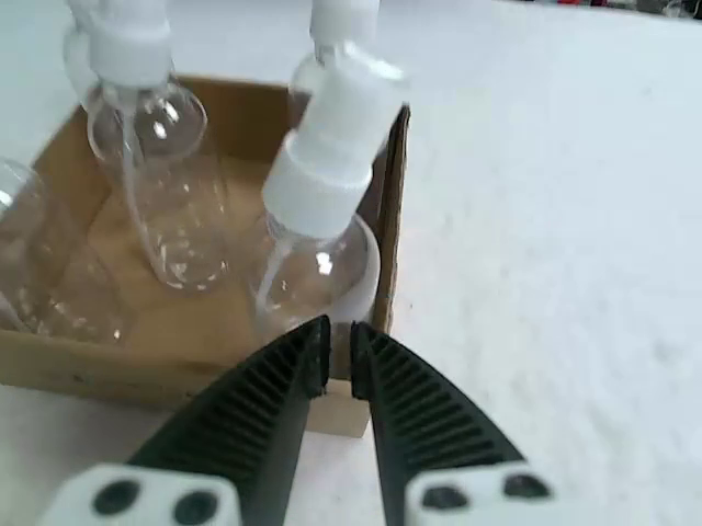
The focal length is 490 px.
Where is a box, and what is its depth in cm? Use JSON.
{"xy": [161, 367], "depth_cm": 17.1}
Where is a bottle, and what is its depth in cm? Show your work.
Pixel: (147, 123)
Edge pixels: (104, 165), (207, 127)
Apparent size = √((207 - 104)² + (165 - 127)²) = 110 px
Actual size ≈ 4.1 cm
Distance from the camera = focal length × actual size / apparent size = 490 × 4.1 / 110 = 18.3 cm
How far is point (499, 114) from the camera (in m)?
0.35
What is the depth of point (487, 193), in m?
0.30
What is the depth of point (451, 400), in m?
0.10
